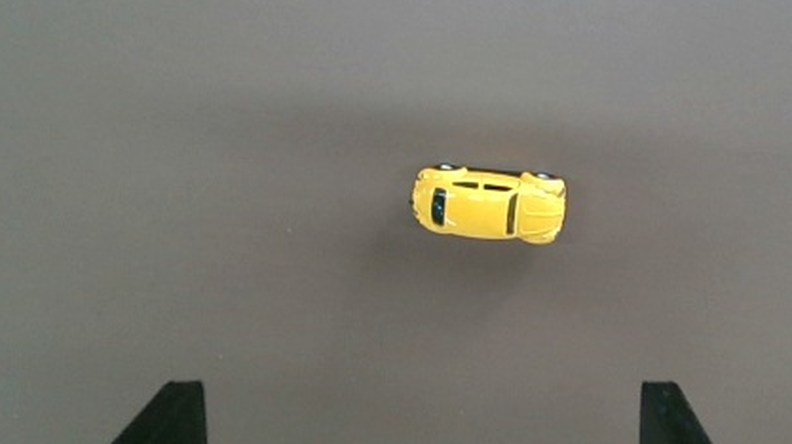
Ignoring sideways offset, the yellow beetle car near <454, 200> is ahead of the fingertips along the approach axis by 0.329 m.
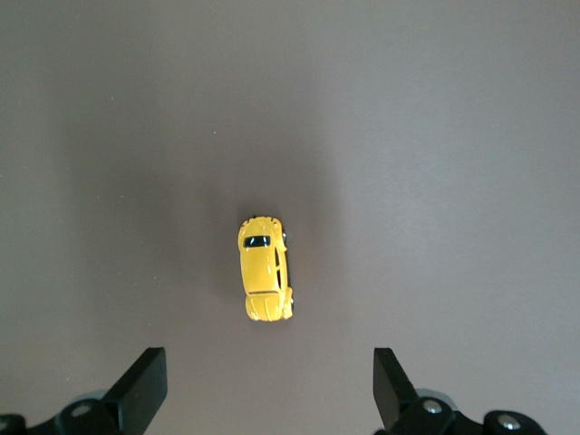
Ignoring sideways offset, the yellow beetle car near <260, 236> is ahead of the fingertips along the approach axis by 0.171 m.
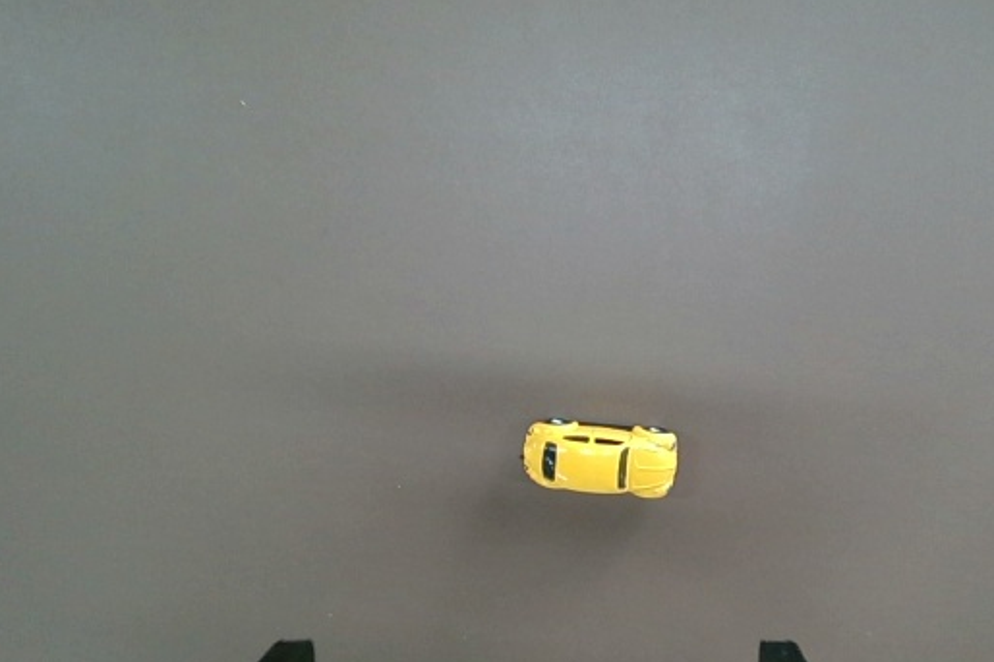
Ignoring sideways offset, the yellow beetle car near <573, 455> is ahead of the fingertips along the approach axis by 0.334 m.
